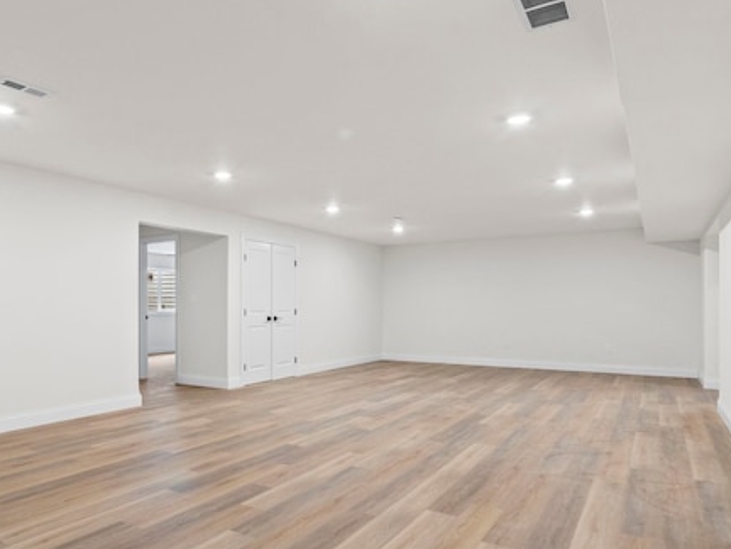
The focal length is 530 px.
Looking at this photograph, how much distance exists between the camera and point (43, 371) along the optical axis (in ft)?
15.4

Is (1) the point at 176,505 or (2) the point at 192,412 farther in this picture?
(2) the point at 192,412

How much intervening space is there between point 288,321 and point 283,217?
167 cm

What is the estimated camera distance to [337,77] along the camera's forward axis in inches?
119

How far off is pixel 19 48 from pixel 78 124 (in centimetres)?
113

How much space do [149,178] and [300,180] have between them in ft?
4.98

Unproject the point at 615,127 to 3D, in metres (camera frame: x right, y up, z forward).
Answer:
(1.75, 1.03, 4.04)

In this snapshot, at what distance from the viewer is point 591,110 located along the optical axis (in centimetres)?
369

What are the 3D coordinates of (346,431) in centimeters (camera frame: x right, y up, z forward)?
(-19, -141, 469)

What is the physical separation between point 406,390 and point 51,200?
473 cm

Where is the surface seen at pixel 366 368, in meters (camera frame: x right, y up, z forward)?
(-0.01, -1.69, 9.43)

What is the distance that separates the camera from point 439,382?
7.84 meters

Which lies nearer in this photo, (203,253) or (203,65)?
(203,65)

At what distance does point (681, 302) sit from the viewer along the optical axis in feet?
28.7

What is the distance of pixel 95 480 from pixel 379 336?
8.10 m

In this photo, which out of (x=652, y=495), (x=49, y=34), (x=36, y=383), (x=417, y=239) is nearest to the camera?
(x=49, y=34)

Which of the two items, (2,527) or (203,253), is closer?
(2,527)

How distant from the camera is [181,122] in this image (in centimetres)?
365

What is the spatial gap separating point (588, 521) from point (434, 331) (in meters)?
7.67

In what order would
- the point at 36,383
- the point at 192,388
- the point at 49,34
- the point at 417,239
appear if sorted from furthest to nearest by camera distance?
the point at 417,239 > the point at 192,388 > the point at 36,383 > the point at 49,34

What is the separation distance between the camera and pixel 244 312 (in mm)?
7276

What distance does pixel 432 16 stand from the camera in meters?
2.42

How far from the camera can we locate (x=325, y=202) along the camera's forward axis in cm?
658
